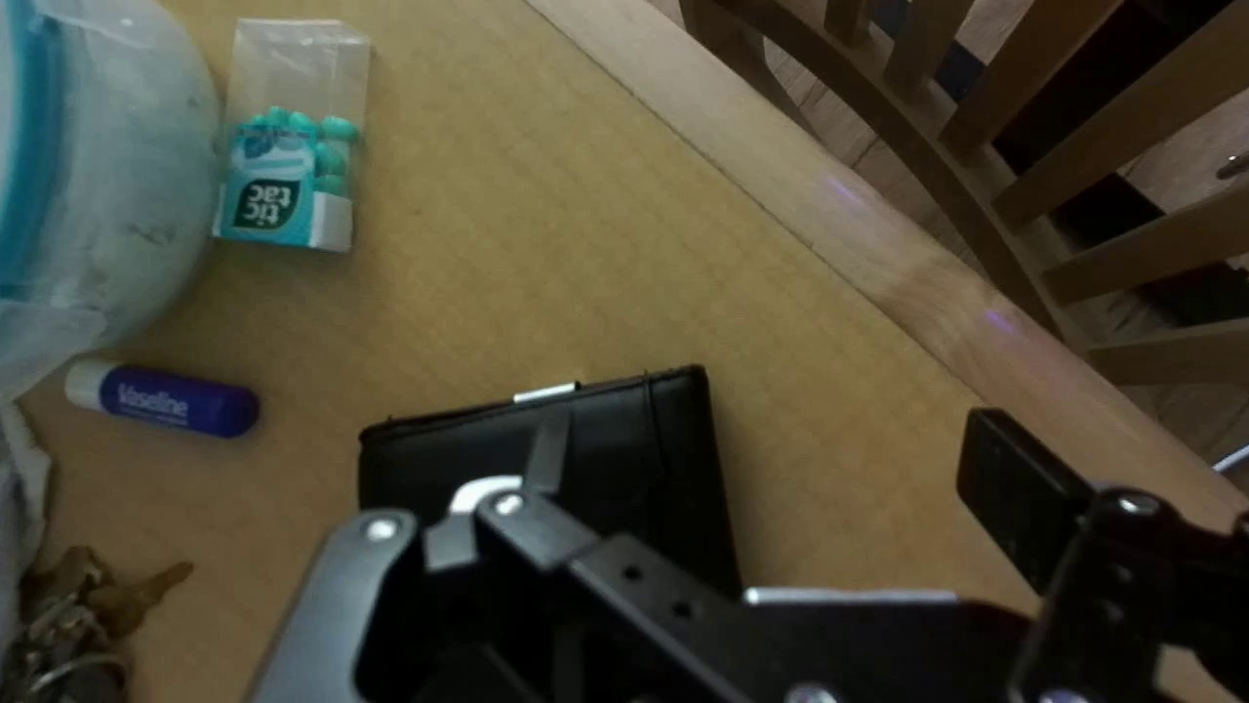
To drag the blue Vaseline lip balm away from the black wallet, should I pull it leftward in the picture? yes
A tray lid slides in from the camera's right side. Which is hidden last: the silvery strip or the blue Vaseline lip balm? the blue Vaseline lip balm
